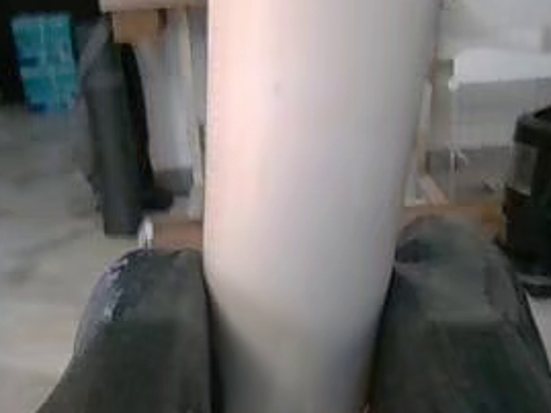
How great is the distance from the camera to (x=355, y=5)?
0.233 feet

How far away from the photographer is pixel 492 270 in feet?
0.318

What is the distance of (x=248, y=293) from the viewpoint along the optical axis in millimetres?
84

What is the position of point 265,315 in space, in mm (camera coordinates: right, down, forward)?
(-1, 11, 84)

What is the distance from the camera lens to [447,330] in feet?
0.270

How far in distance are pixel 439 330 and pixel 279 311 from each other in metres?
0.016

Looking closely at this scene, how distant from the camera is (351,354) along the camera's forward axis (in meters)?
0.088

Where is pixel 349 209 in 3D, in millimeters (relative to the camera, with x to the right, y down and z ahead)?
(7, 0, 79)

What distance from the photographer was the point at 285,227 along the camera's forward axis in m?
0.079

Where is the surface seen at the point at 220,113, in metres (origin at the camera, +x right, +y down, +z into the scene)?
(-0.005, -0.009, 0.079)

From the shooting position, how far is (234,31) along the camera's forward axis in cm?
7.5

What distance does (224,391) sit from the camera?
0.298 feet

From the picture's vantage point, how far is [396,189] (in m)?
0.083
